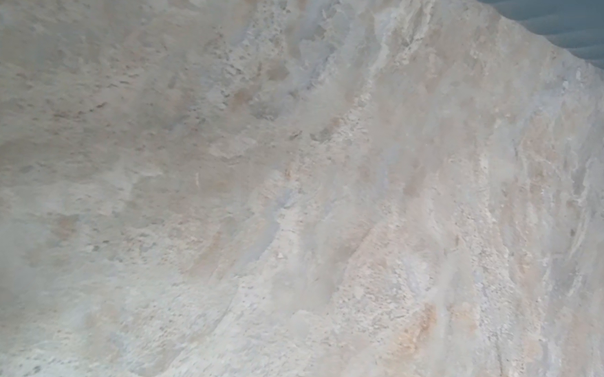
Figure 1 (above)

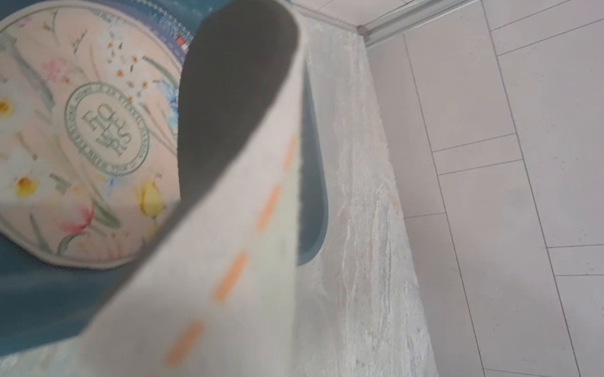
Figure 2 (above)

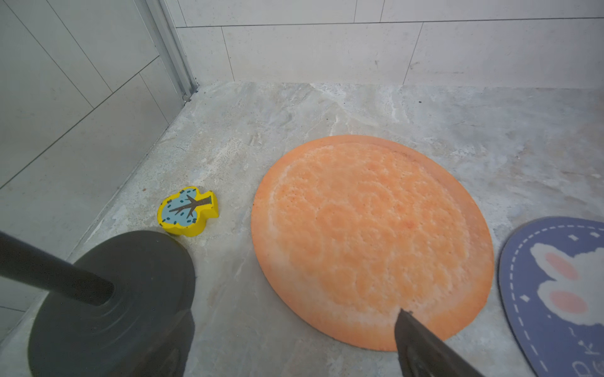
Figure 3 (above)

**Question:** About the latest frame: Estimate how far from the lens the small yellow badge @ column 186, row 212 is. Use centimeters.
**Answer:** 19.7

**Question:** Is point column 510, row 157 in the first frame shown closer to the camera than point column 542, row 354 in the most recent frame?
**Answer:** no

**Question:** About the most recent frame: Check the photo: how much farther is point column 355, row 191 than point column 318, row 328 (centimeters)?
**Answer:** 5.8

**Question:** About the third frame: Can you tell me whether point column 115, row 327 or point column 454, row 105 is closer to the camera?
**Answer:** point column 115, row 327

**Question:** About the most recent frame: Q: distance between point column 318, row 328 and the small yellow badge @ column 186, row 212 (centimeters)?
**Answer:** 14.7

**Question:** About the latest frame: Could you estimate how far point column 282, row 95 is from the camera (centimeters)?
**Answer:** 33.4

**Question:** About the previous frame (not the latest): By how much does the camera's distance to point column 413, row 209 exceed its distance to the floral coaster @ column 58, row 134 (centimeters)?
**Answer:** 49.7

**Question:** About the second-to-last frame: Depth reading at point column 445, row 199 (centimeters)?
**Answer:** 68.9

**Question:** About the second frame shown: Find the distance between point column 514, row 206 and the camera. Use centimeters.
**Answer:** 64.0

